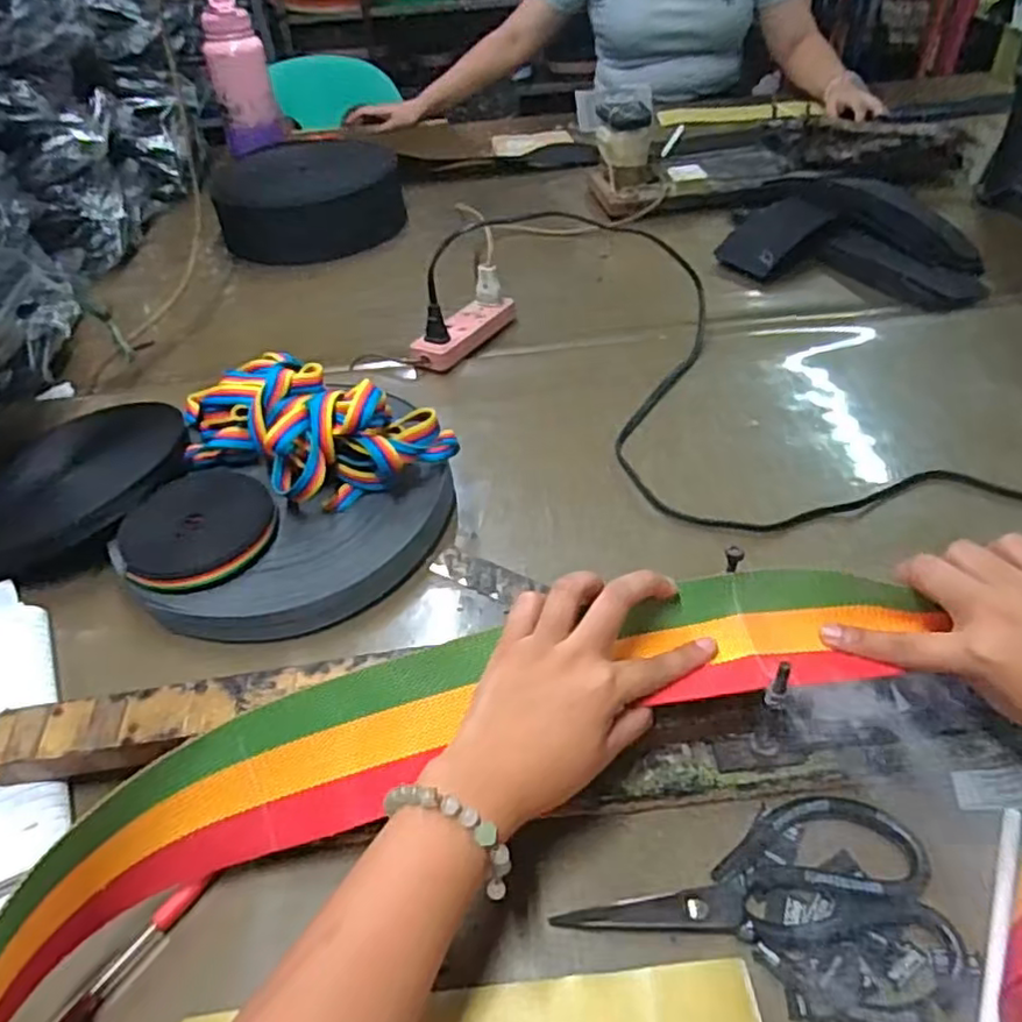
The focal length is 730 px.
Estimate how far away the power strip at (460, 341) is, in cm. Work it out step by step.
Opposite edges: (416, 366), (513, 300)
Physical size ≈ 12.2 cm
Size in the image = √((513 - 416)² + (366 - 300)²) = 117 px
Distance from the camera = focal length × physical size / size in the image = 730 × 12.2 / 117 = 76.1 cm
